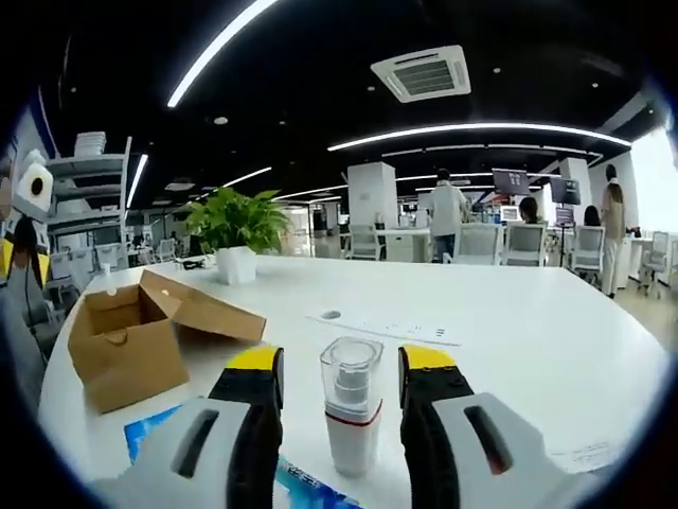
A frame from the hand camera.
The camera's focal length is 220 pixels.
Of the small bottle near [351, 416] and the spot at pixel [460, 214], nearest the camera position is the small bottle near [351, 416].
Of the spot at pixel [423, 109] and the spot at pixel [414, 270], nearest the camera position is the spot at pixel [414, 270].
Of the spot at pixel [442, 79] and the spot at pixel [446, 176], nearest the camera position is the spot at pixel [442, 79].
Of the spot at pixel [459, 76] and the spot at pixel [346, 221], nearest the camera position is the spot at pixel [459, 76].
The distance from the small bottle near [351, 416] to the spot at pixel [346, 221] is 5.72 m.
